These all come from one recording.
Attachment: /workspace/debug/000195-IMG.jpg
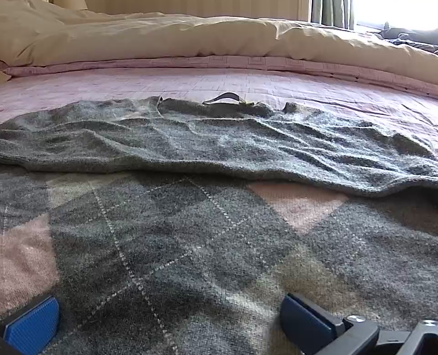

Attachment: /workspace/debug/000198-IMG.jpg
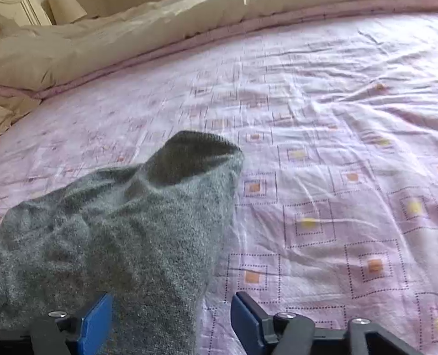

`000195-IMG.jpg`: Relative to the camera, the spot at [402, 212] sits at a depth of 7.8 inches.
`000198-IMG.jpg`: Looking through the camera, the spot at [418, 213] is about 8.0 inches away.
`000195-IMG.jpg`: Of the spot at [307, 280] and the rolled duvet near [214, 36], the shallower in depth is the spot at [307, 280].
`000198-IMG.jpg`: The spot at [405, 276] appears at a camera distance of 6.8 inches.
